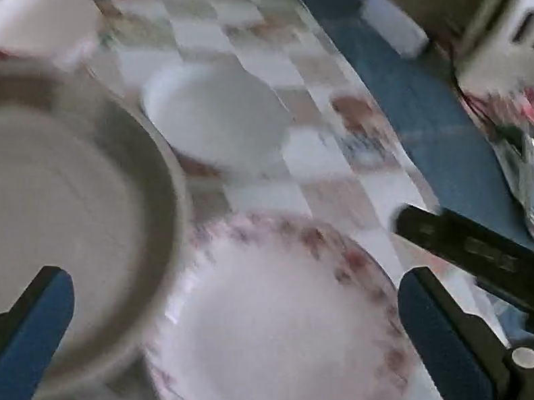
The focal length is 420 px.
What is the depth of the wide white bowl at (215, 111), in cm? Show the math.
True size ≈ 11.3 cm
Opposite edges: (147, 84), (283, 139)
Size in the image = sqrt((283 - 147)^2 + (139 - 84)^2) = 147 px
Depth = focal length * true size / size in the image = 420 * 11.3 / 147 = 32.3 cm
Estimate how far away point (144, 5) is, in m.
0.485
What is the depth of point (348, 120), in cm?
43.6
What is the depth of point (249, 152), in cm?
32.7
